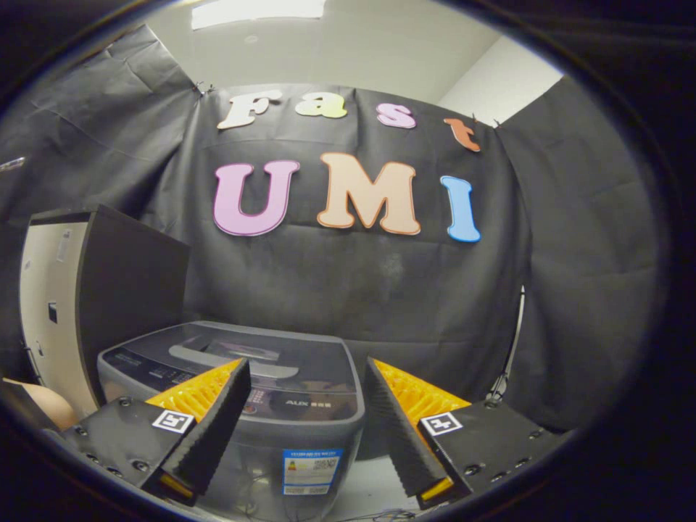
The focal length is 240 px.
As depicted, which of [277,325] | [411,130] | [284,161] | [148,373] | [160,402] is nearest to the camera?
[160,402]

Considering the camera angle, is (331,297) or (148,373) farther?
(331,297)

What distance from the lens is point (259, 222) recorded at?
0.682 meters

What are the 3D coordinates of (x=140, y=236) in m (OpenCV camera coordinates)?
(-0.345, -0.053, 0.285)

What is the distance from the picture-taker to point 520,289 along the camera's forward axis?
30.62 inches

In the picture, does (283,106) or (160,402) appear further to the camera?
(283,106)

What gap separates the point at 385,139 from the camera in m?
0.784

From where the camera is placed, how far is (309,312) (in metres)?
0.662

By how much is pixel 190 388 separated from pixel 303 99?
112.6cm

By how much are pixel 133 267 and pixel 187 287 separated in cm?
42.2

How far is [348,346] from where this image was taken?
0.654 m

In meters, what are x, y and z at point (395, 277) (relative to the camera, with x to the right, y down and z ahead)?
(0.144, 0.055, 0.706)

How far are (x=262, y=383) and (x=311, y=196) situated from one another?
1.989 ft

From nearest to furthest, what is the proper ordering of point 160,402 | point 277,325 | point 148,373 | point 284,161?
1. point 160,402
2. point 148,373
3. point 277,325
4. point 284,161

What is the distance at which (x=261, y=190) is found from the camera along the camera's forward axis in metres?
0.690

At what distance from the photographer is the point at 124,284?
248 millimetres

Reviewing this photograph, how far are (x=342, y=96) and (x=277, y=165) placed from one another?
54.4 cm

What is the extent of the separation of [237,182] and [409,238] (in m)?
0.598

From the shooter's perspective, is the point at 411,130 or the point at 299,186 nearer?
the point at 299,186

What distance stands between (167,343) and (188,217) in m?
0.570

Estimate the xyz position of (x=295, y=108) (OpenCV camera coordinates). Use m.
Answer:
(-0.187, -0.727, 0.769)

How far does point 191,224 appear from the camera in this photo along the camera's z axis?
675 millimetres

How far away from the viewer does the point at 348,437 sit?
17.5 cm
